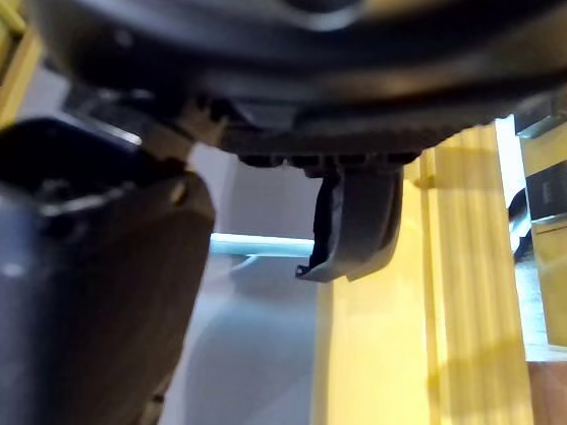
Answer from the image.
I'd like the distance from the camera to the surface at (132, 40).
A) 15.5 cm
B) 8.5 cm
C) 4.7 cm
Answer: C
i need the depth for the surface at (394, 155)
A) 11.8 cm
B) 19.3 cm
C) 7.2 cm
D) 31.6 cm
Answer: C
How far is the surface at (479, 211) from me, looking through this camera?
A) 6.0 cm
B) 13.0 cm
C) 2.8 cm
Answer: B
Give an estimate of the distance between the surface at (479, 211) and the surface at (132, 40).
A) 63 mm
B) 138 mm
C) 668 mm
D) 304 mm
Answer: B
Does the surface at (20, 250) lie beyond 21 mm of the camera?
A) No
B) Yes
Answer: B
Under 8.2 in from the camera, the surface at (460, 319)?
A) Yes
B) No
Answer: A
